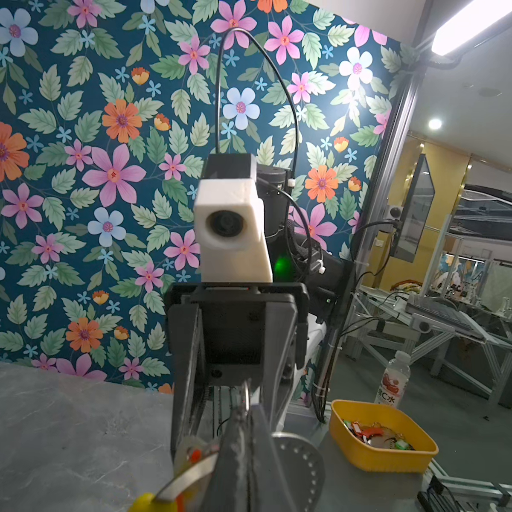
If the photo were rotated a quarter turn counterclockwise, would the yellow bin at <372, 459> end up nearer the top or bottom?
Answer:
top
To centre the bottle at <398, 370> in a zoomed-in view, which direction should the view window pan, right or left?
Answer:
right
